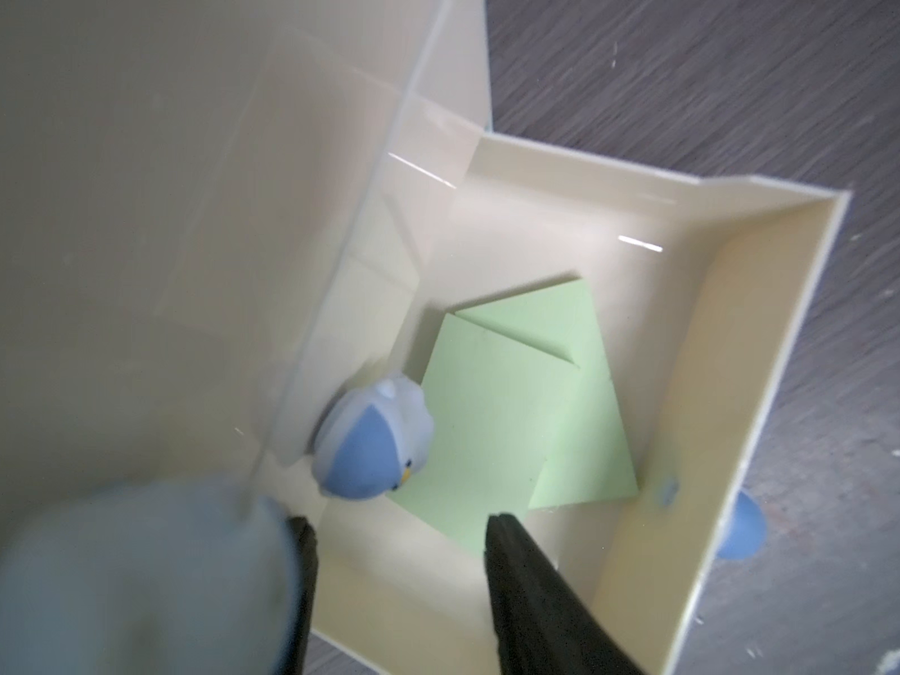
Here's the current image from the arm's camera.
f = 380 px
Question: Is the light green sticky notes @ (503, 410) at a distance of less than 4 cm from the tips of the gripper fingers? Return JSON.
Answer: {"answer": false}

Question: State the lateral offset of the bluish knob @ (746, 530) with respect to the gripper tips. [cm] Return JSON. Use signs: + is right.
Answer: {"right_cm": 10.1}

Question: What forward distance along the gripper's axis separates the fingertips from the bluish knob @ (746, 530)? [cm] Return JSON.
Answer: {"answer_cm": 0.9}

